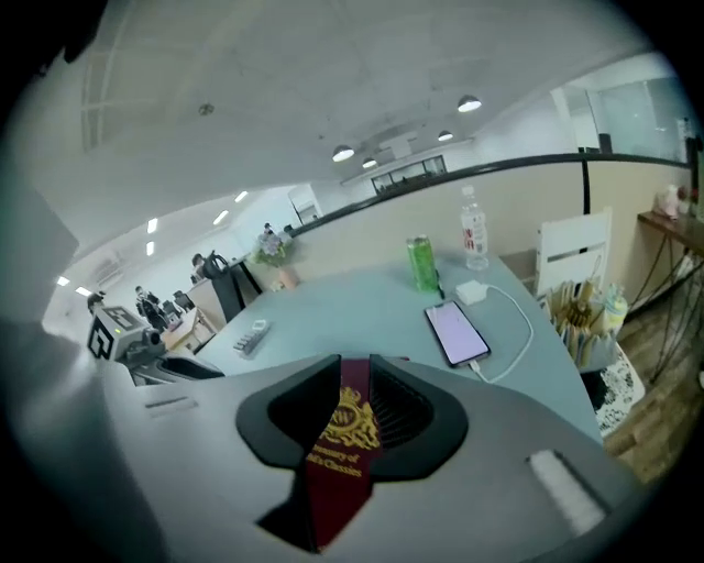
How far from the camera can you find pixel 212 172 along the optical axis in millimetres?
1985

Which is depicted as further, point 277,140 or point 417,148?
point 417,148

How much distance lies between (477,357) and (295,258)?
0.82 metres

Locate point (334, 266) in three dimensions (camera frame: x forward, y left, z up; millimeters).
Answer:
(775, 90, 31)

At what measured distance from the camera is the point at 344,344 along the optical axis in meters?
0.38

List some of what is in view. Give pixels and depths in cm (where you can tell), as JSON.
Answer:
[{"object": "cover", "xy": [341, 441]}, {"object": "bottle", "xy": [473, 243], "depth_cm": 38.1}, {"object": "green can", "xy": [424, 263], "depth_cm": 38.5}]

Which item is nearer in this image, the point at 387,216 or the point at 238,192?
the point at 387,216

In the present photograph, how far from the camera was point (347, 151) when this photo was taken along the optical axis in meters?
3.22

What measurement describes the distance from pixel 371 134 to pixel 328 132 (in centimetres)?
174.1

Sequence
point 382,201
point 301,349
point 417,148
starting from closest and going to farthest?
point 301,349, point 382,201, point 417,148

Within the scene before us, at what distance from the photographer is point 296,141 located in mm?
3492

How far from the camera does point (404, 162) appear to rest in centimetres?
551.7

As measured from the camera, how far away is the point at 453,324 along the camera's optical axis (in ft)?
0.98

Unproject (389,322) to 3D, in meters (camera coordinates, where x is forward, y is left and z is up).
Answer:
(0.385, -0.087, -0.120)

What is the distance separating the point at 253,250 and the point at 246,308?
0.38 meters

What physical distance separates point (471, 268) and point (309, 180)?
16.432 feet

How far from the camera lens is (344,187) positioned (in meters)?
6.86

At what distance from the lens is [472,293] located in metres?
0.33
